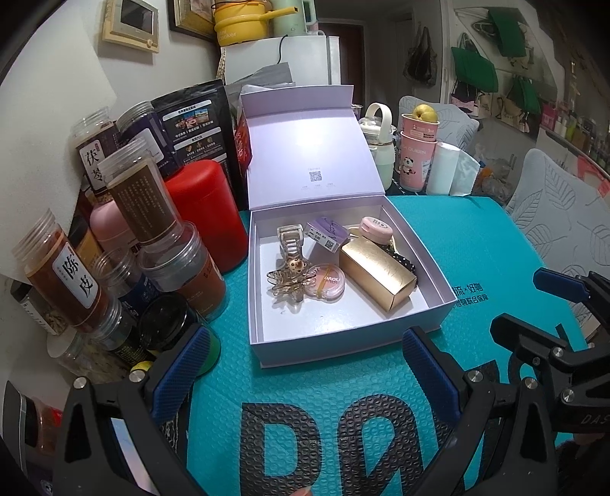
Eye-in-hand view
Has the surface at (406, 158) got more than 110 cm of space between it and the camera? True or false?
Answer:
false
camera to the surface at (145, 200) distance pls
(in centimeters) Roughly is fine. Just the number.
Answer:
18
Tell me by how much the surface at (406, 179) is farther from the camera than the surface at (344, 382). (in centimeters) Roughly is fine. Just the number.
Answer:
26
Identify the one closer to the camera: the surface at (387, 80) or the surface at (364, 128).
Answer:
surface at (364, 128)
